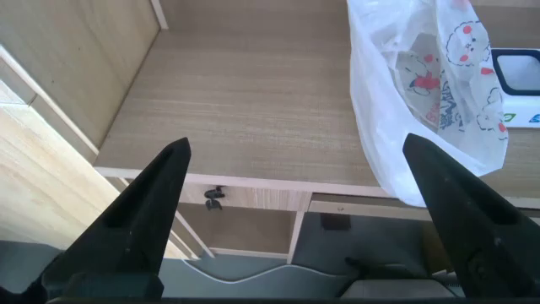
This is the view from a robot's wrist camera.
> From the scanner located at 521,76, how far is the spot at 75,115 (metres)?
Around 0.609 m.
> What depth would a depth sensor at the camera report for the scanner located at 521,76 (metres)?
Around 0.395 m.
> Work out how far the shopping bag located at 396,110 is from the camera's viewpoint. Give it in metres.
Around 0.294 m.
